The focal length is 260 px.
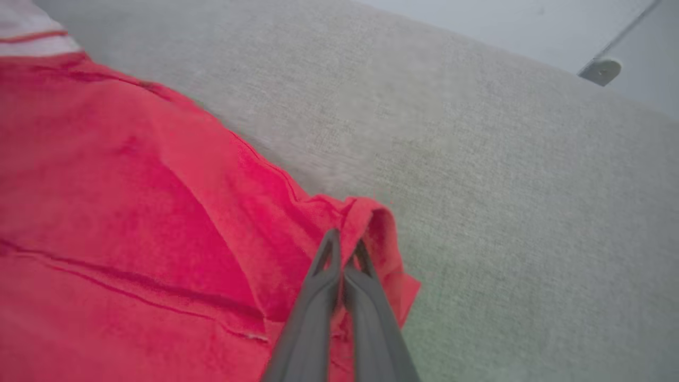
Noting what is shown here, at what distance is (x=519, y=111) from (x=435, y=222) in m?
0.13

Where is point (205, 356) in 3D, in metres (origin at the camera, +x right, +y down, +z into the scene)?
(-0.070, 0.076, 0.133)

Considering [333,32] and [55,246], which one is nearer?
[55,246]

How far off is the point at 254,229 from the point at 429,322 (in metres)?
0.11

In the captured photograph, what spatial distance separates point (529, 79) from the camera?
225 mm

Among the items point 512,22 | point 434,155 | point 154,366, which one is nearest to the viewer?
point 154,366

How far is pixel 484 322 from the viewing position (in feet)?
0.49

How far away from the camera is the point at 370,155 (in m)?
0.18

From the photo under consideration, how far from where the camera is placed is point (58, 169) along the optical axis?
16.7 centimetres

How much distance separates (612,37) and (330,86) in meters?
0.39

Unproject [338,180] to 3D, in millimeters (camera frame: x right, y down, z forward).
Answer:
(-1, -20, 177)

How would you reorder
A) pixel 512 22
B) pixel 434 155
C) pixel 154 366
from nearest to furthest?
pixel 154 366 → pixel 434 155 → pixel 512 22

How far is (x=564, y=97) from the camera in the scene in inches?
8.60

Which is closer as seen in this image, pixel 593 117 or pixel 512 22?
pixel 593 117

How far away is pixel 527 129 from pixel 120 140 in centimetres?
29.8

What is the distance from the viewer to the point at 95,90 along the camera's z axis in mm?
176

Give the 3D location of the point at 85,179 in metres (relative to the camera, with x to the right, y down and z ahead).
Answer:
(-0.168, -0.021, 0.167)

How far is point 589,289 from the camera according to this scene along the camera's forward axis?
16.0cm

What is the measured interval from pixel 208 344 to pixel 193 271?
4.0cm

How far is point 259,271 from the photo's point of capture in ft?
0.46

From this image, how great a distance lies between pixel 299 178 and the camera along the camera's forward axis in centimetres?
17.6

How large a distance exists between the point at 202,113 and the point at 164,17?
14.2 cm

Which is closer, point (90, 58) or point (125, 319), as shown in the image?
point (125, 319)
